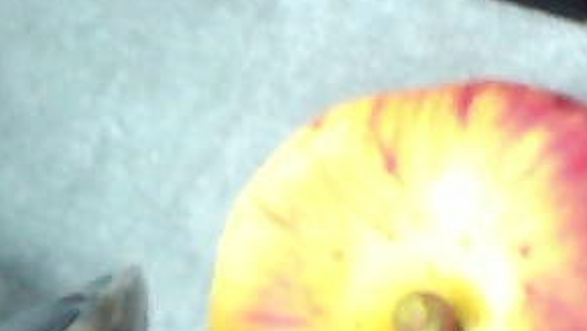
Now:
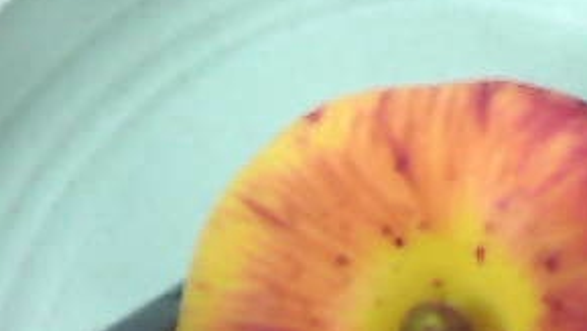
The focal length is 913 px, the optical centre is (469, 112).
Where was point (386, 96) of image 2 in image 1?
moved
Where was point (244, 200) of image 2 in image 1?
moved
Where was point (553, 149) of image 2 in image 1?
moved
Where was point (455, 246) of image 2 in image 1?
moved
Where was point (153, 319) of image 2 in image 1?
on the gripper
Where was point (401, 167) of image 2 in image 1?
moved
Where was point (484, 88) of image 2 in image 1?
moved
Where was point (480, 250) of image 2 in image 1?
moved
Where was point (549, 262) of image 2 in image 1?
moved
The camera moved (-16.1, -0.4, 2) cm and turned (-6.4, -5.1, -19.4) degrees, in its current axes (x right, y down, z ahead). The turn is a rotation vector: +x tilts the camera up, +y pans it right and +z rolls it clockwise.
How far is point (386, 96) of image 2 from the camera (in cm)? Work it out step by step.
Same point in image 1: it moved, so can't triangulate
Depth ≈ 9.9 cm
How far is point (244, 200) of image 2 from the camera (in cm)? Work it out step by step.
Same point in image 1: it moved, so can't triangulate
Depth ≈ 9.7 cm
